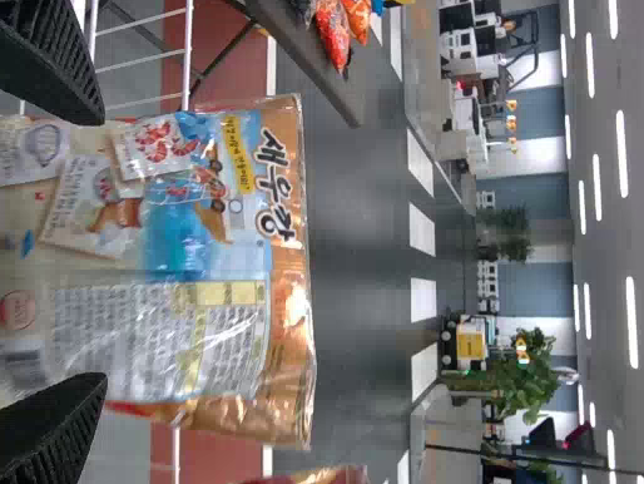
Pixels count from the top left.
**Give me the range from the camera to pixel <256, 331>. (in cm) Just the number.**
21

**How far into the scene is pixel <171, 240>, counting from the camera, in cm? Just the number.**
20

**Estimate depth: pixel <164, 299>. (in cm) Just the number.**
20

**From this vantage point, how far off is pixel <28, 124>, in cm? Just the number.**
21

